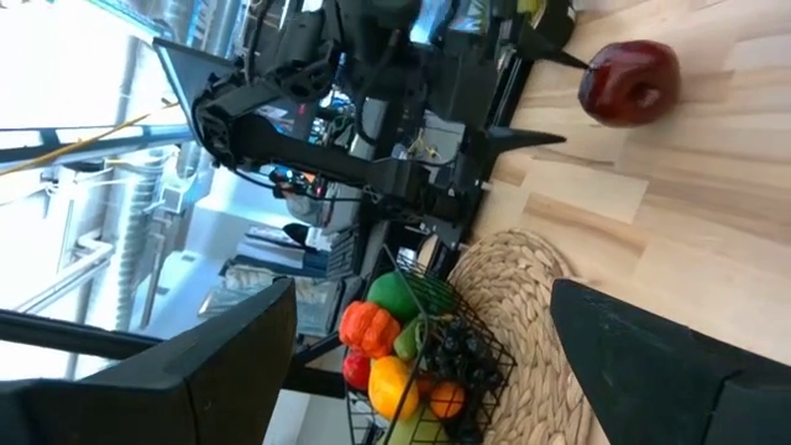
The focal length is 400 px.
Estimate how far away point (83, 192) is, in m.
3.849
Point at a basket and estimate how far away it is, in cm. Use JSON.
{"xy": [462, 365], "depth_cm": 41.8}
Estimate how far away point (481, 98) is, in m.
0.331
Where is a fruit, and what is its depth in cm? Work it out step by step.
Position in the image: (368, 329)
Edges: (358, 351), (378, 307)
Apparent size = √((378 − 358)² + (351 − 307)²) = 48 px
Physical size ≈ 5.9 cm
Depth = focal length × physical size / apparent size = 400 × 5.9 / 48 = 49.2 cm
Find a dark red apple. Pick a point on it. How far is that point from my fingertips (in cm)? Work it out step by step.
Where the fingertips would meet: at (430, 294), depth ≈ 10.9 cm
Dark red apple: at (630, 87), depth ≈ 33.1 cm
Ahead = object depth − fingertip depth = 33.1 − 10.9 = 22.2 cm
Right of the fingertips ≈ 18.9 cm
Down from the fingertips ≈ -13.4 cm
Total distance = √(ahead² + right² + down²) = √(22.2² + 18.9² + (-13.4)²) = 32.1 cm
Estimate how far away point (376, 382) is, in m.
0.444
